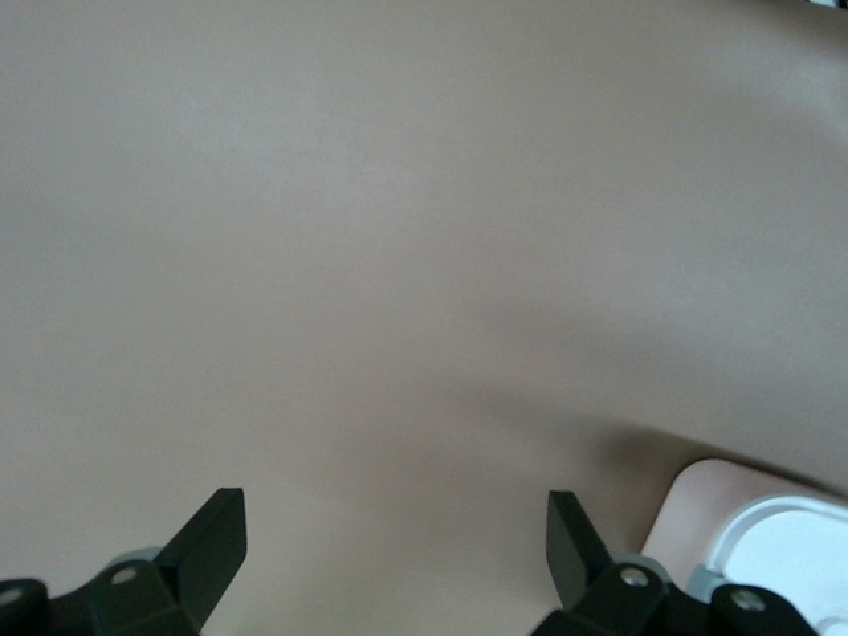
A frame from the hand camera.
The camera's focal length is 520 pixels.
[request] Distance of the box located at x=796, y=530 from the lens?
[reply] Somewhere near 43.6 cm.
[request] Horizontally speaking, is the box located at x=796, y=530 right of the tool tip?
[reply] Yes
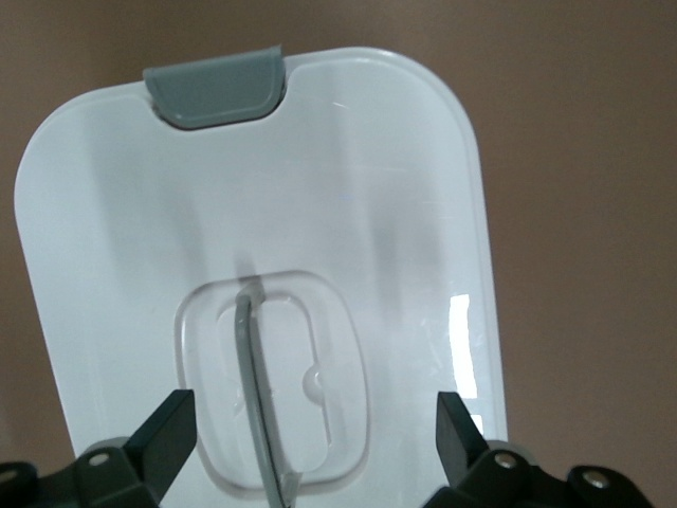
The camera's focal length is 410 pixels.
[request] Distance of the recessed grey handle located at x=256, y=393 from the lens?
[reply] Somewhere near 22.0 cm.
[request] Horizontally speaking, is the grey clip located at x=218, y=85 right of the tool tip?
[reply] No
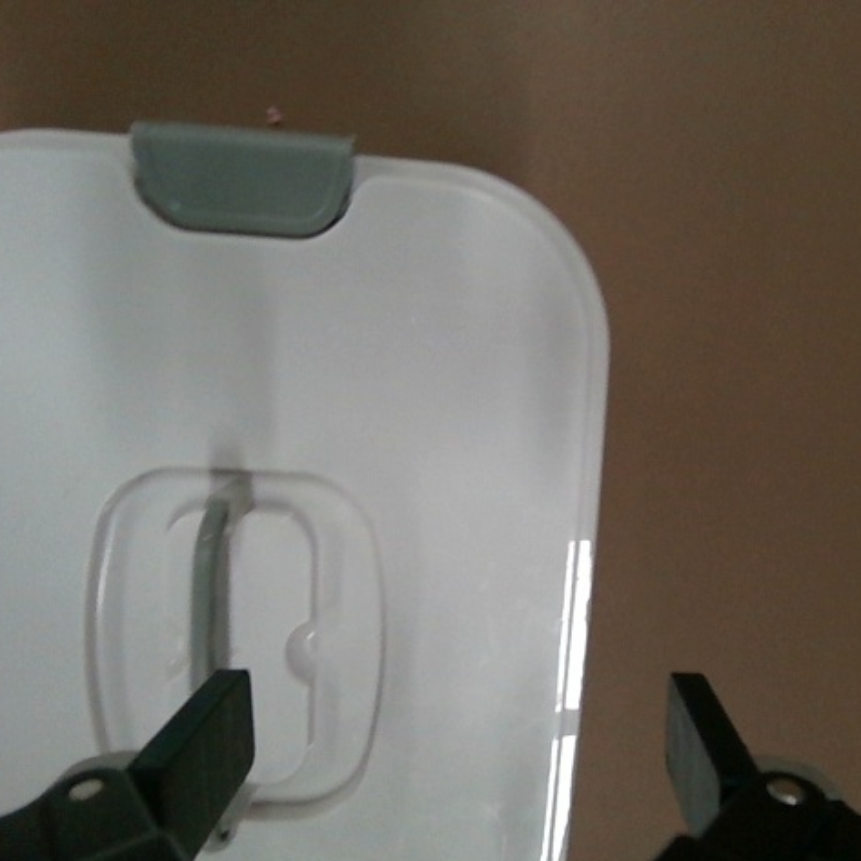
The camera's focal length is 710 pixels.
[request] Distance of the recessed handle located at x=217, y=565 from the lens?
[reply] Somewhere near 22.9 cm.
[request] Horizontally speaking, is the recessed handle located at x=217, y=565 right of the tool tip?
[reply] No
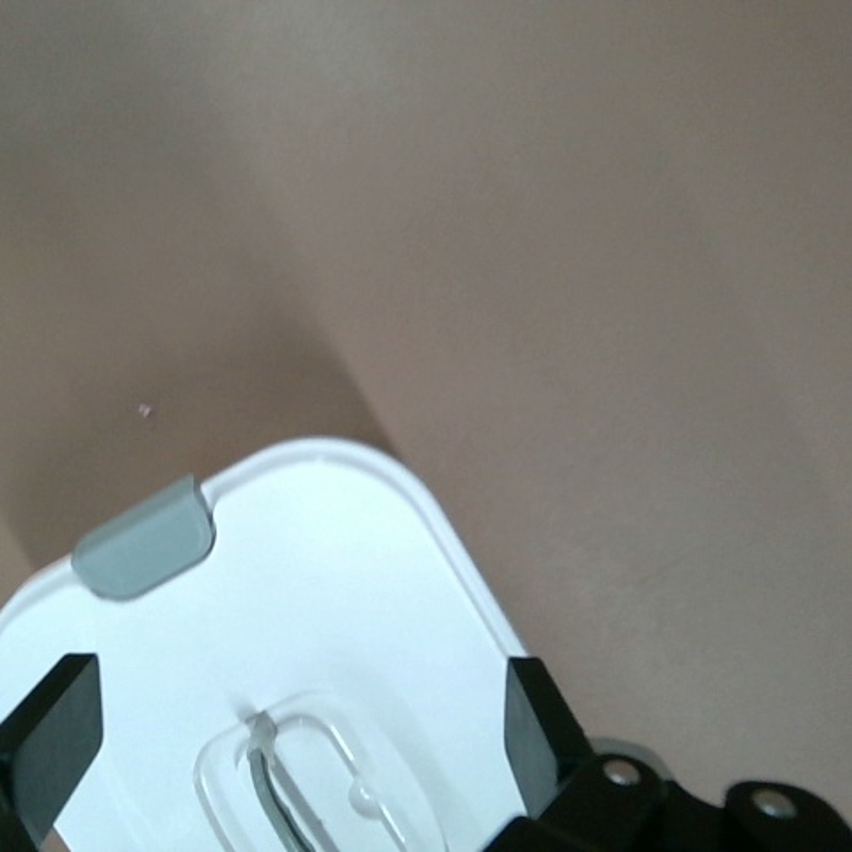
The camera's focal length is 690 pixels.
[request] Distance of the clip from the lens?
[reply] Somewhere near 29.4 cm.
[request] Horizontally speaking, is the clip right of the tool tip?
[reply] No
